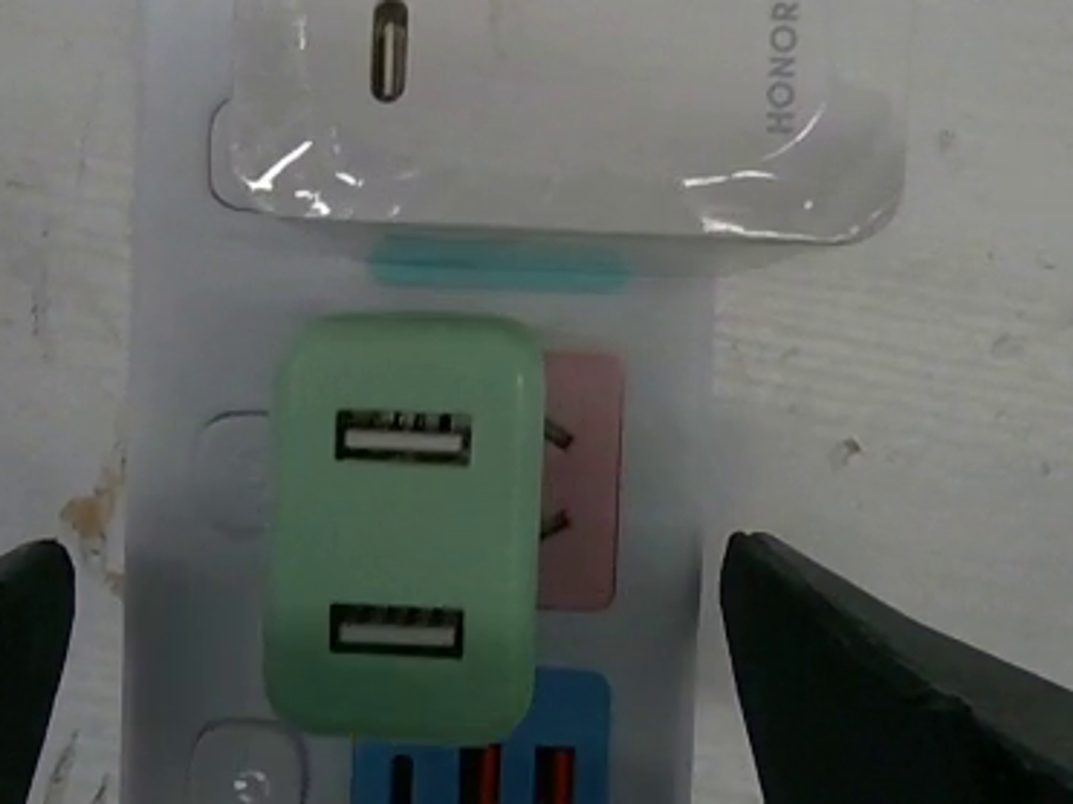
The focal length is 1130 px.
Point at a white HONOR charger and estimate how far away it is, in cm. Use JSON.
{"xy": [559, 59], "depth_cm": 9.5}
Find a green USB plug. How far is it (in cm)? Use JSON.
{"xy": [406, 522], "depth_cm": 10.6}
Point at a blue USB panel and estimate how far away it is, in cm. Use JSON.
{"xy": [472, 788], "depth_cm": 15.1}
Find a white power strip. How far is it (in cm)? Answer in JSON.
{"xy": [186, 105], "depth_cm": 15.3}
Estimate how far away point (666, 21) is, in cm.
9.4
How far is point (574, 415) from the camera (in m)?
0.15
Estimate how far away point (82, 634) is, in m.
0.18
